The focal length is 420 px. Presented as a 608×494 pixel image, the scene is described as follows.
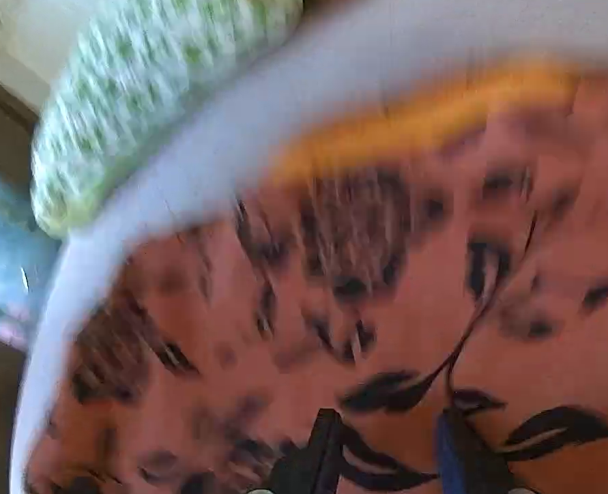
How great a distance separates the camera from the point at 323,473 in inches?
3.27

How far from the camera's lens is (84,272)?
521mm

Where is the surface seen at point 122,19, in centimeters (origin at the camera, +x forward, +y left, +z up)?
(48.2, 26.3, 31.8)

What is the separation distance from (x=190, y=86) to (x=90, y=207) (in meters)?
0.272

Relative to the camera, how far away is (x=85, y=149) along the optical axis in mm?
540

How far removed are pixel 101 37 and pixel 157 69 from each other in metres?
0.131

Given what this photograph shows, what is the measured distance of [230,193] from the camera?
0.337 meters

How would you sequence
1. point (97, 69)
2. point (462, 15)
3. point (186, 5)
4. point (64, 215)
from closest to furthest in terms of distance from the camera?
1. point (462, 15)
2. point (186, 5)
3. point (97, 69)
4. point (64, 215)

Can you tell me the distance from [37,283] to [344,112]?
3.216 ft

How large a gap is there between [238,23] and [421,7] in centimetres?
22.7

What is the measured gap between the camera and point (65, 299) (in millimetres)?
548

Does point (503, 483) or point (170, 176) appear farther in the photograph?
point (170, 176)

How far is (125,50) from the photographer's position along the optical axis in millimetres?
484

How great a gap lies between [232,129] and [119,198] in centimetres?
25.7

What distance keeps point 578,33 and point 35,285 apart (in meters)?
1.155

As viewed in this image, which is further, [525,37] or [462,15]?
[462,15]

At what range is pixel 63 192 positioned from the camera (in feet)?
1.920

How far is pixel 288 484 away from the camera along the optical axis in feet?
0.264

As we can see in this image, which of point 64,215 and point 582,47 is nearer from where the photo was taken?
point 582,47

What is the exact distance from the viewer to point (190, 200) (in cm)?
38.3

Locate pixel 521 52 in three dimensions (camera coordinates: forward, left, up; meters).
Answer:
(0.224, -0.132, 0.132)

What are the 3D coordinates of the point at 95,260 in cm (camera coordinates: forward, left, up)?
(50.9, 27.8, -0.9)

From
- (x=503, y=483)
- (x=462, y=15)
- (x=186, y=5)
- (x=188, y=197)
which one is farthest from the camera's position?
(x=186, y=5)
